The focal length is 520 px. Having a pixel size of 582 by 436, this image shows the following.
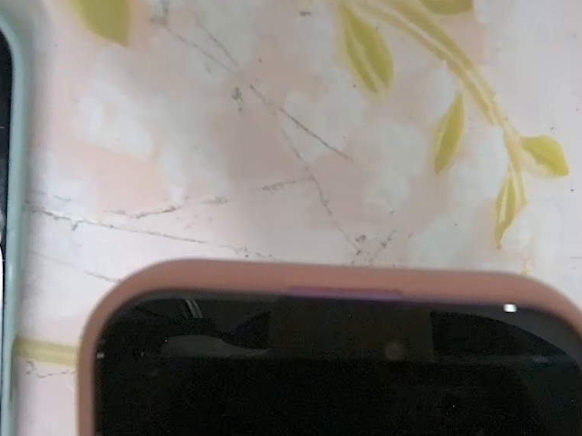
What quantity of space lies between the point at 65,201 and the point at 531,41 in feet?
0.524

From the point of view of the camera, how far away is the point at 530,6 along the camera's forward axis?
0.169 metres

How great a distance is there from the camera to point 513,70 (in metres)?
0.177

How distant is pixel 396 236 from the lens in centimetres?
19.1

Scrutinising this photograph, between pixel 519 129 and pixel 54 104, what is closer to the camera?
pixel 54 104

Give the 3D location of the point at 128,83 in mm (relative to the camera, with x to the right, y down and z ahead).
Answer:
(-44, -35, 146)

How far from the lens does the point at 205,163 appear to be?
0.527 ft

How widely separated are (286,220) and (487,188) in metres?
0.080

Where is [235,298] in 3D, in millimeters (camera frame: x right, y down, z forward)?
(-7, 10, 70)

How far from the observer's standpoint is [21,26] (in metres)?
0.135

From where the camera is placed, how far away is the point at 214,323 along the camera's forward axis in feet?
0.232

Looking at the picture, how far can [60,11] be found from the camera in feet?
0.444

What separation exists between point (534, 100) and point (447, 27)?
0.156 feet

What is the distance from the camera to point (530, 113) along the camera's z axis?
0.609ft

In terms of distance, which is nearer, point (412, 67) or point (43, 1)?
point (43, 1)

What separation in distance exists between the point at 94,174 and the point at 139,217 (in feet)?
0.058

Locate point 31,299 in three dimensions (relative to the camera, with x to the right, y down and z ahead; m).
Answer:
(-0.078, 0.023, 0.164)

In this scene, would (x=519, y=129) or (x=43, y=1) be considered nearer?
(x=43, y=1)

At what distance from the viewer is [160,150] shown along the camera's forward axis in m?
0.155

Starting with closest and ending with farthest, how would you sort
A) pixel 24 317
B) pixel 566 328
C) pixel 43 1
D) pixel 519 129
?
pixel 566 328
pixel 43 1
pixel 24 317
pixel 519 129

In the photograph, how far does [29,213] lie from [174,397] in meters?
0.103

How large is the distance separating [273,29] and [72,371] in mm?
122

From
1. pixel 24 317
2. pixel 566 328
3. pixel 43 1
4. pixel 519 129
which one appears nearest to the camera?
pixel 566 328
